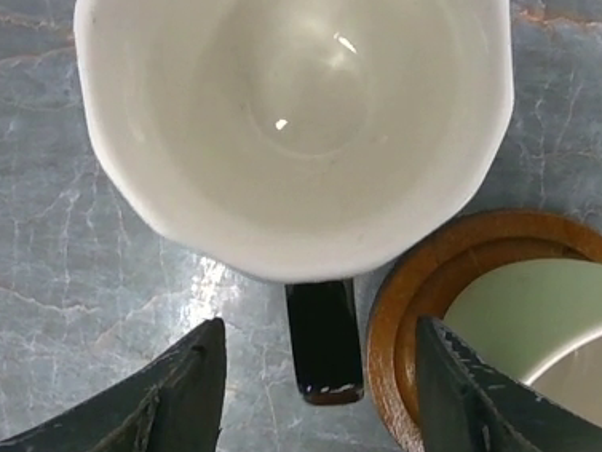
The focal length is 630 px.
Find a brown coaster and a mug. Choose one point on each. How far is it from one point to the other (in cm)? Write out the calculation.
Brown coaster: at (483, 241), depth ≈ 22.7 cm
Mug: at (291, 29), depth ≈ 21.4 cm
Offset in the image plane ≈ 10.0 cm
Depth offset = 22.7 − 21.4 = 1.3 cm
Total distance = √(offset in the image plane² + depth offset²) = √(10.0² + 1.3²) = 10.1 cm
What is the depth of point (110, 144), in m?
0.119
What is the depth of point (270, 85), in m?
0.220
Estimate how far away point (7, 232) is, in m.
0.236
